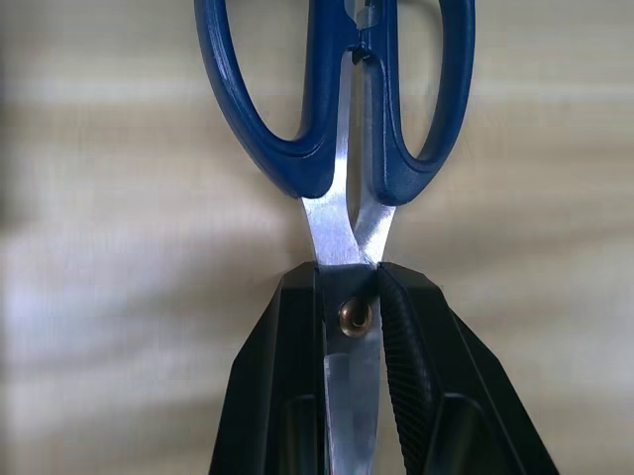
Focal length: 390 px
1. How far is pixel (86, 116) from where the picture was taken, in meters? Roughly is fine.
0.10 meters.
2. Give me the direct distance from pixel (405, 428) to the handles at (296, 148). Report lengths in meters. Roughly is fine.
0.06 meters.
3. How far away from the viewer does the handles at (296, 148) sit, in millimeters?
91 millimeters.
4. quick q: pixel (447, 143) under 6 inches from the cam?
Yes.
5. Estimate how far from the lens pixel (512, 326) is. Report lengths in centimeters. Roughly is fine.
11 centimeters.
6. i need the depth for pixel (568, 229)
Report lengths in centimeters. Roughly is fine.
12 centimeters.
